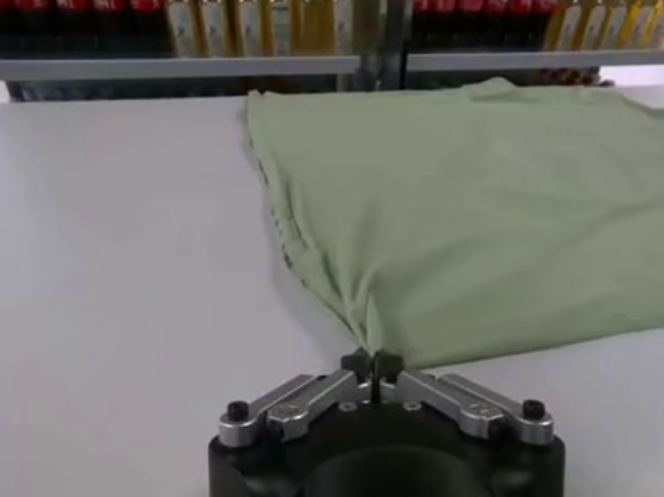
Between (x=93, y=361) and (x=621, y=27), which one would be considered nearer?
(x=93, y=361)

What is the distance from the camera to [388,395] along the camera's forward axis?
0.209m

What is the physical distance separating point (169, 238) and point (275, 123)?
0.722 ft

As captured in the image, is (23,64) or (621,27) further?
(621,27)

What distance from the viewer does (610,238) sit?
33.8 cm

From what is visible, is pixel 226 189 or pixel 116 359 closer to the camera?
pixel 116 359

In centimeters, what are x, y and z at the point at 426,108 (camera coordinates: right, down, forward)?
(11.8, -17.4, 55.5)

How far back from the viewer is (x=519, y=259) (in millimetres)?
311

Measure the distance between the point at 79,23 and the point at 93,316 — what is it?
951 millimetres

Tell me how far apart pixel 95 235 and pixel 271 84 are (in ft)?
3.267

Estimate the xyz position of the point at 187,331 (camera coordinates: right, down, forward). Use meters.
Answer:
(-0.083, 0.047, 0.256)

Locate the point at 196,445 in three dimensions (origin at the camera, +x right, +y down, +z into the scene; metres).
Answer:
(-0.061, 0.089, 0.201)

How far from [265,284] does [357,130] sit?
0.264m

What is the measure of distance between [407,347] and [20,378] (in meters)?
0.204

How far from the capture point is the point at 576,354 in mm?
247

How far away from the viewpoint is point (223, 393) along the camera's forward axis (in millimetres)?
224

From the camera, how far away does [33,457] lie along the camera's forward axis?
0.195 metres

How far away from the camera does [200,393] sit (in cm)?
22.3

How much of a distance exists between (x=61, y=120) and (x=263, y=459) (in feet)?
1.611

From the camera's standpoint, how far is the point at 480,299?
0.911 feet

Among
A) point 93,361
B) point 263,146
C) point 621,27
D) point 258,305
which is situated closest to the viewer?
point 93,361

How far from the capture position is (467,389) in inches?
7.33

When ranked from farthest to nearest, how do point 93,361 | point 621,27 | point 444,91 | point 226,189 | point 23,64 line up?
point 621,27
point 23,64
point 444,91
point 226,189
point 93,361
